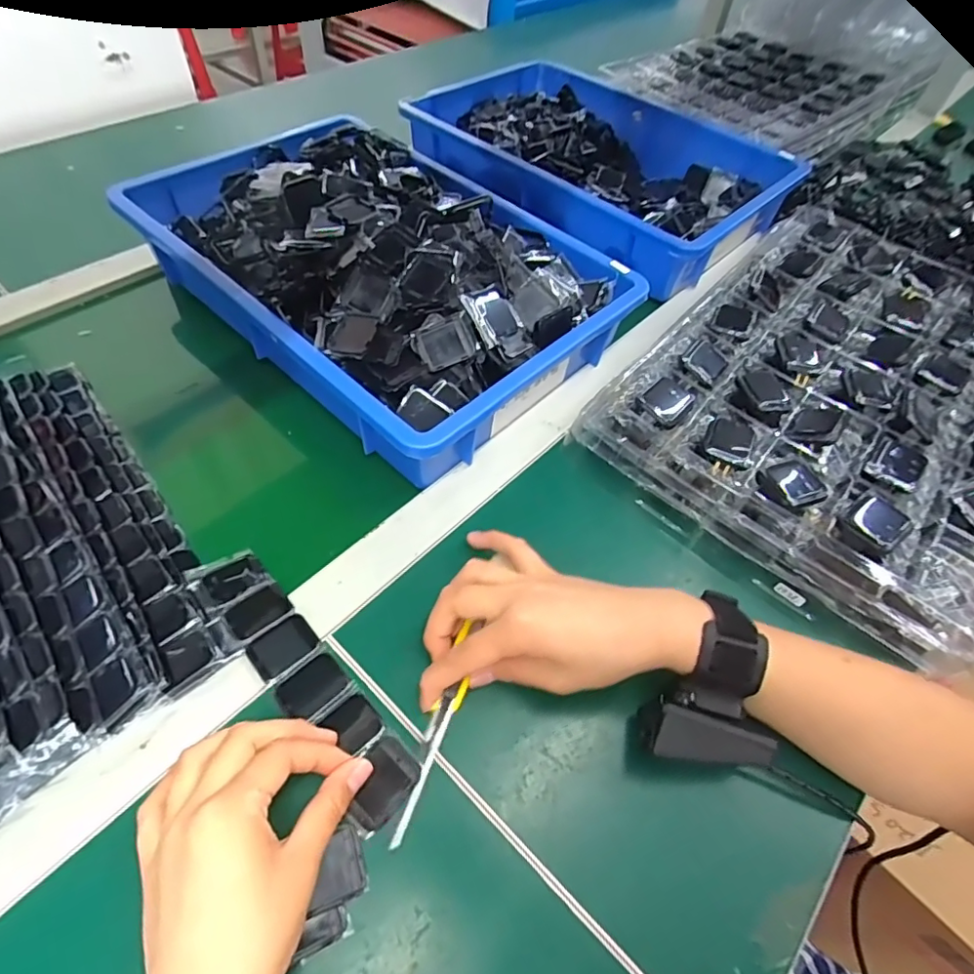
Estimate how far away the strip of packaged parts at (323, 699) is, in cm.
33.8
